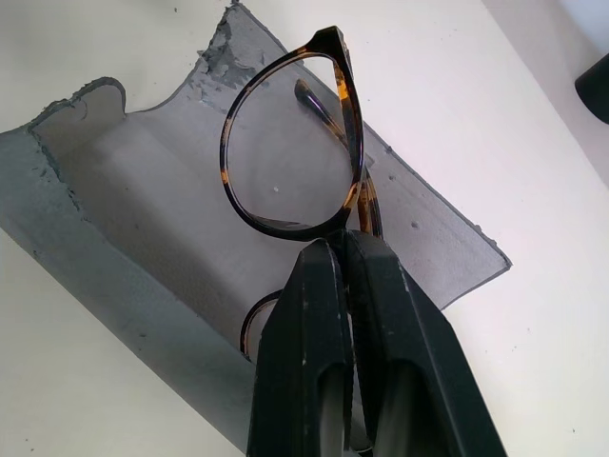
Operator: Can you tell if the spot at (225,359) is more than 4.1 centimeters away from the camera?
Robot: Yes
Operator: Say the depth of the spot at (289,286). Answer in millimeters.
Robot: 73 millimeters
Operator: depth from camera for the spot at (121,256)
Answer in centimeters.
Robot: 9.8 centimeters
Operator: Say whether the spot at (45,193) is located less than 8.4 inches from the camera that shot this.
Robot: Yes
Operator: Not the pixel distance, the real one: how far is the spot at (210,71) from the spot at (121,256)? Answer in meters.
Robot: 0.105 meters
